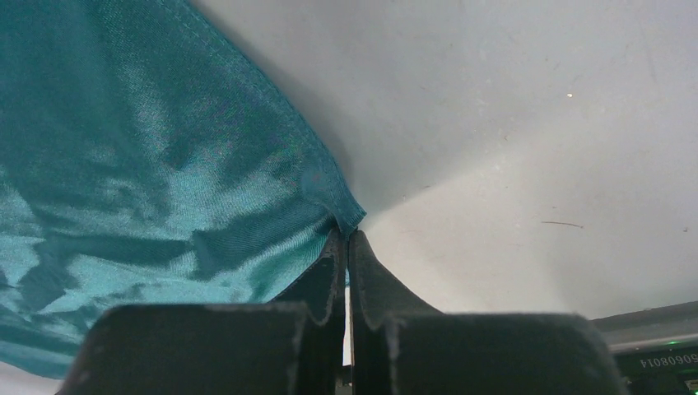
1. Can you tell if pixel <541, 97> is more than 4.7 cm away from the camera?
Yes.
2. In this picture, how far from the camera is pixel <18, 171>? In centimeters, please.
15.7
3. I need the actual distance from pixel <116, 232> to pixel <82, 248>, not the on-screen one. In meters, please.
0.034
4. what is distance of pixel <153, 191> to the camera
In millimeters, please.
152
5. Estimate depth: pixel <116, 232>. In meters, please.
0.179
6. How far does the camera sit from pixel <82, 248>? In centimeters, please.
19.4
